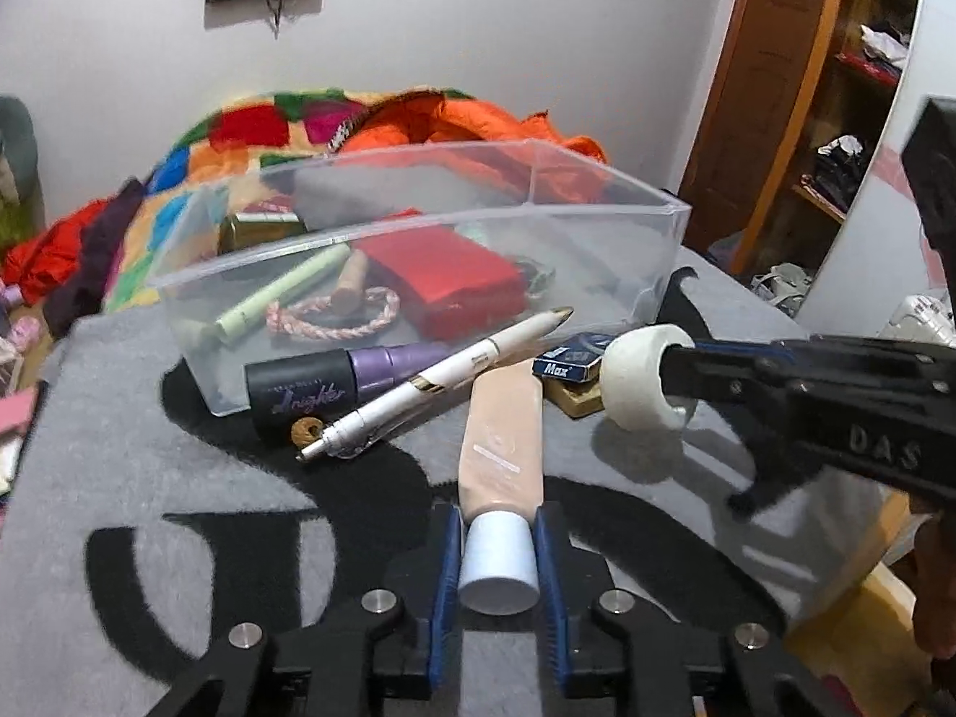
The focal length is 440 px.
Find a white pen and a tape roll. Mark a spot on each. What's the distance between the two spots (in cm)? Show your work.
White pen: at (357, 429), depth ≈ 15.9 cm
Tape roll: at (634, 399), depth ≈ 15.0 cm
Offset across the image ≈ 10.0 cm
Depth offset = 15.9 - 15.0 = 0.9 cm
Total distance = √(offset across the image² + depth offset²) = √(10.0² + 0.9²) = 10.0 cm
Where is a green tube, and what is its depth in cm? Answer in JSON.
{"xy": [248, 311], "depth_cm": 14.8}
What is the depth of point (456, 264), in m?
0.177
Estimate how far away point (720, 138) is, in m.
1.783
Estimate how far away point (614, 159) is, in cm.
201.1
